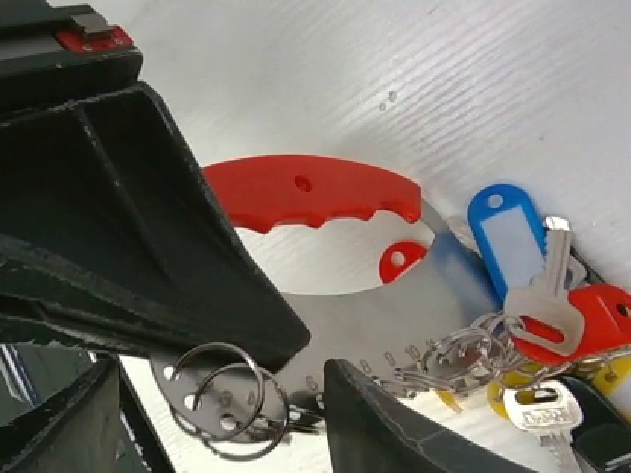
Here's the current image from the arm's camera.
Q1. Relative to the hand, does the red tag at (403, 254) fall on the left or right?
A1. right

Q2. what sideways move puts the gripper in line with the key at (545, 411)?
A2. 11.8 centimetres right

Q3. Determine the axial distance between the fingertips and the key at (545, 411).
A3. 2.4 centimetres

